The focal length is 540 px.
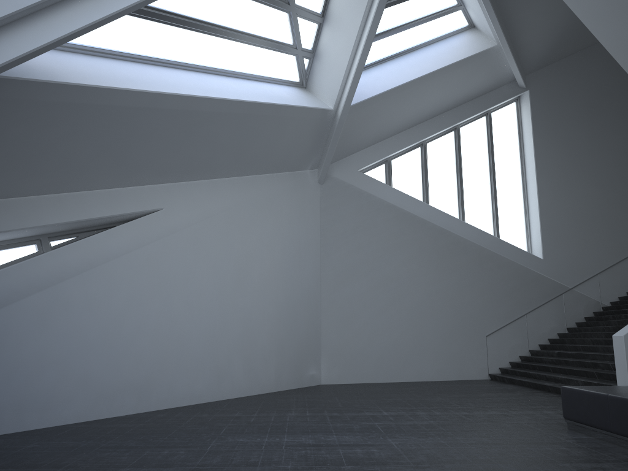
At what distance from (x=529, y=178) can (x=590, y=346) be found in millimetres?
6520

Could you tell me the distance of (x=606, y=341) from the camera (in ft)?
45.6

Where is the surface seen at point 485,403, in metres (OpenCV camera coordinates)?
(3.24, 3.18, 10.28)

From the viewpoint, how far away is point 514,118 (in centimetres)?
1902

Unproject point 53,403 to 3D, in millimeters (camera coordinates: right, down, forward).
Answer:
(-3762, 2433, 7860)

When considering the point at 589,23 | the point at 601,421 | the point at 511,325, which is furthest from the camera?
the point at 511,325

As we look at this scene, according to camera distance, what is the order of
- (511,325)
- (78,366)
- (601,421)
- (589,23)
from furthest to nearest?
1. (511,325)
2. (589,23)
3. (78,366)
4. (601,421)

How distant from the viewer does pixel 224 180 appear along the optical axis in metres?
12.1

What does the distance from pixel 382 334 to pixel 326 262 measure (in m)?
2.60

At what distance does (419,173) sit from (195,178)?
856 cm

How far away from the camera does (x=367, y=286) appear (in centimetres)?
1552

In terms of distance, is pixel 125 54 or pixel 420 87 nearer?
pixel 125 54

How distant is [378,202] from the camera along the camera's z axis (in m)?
16.1

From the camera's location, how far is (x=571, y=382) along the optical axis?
12.1m

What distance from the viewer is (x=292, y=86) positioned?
13637 mm

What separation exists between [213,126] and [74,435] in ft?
19.6

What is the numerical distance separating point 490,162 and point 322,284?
24.7ft

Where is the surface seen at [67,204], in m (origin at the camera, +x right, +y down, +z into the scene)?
(-3.93, -0.49, 8.68)

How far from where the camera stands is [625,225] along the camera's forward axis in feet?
62.0

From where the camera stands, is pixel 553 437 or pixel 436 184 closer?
pixel 553 437

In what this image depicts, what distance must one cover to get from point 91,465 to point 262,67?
30.6ft

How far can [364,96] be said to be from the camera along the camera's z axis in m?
14.6

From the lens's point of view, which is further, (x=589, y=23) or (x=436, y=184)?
(x=436, y=184)
